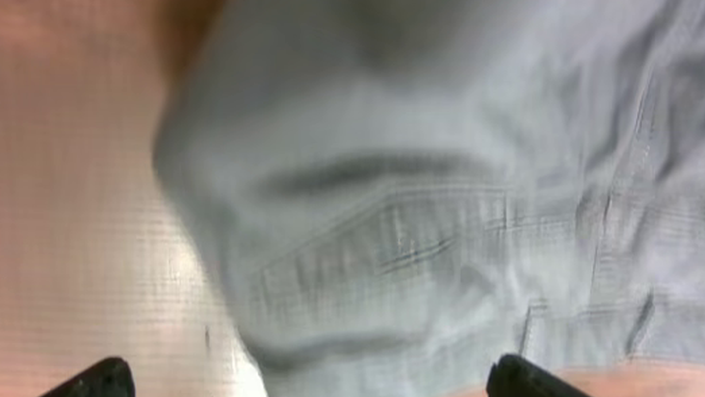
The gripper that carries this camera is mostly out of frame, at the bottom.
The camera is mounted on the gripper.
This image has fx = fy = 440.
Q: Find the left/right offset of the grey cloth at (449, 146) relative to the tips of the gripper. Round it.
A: Compared with the fingertips, the grey cloth at (449, 146) sits off to the side by 7 centimetres right.
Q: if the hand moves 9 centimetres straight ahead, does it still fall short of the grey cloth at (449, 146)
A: Yes.
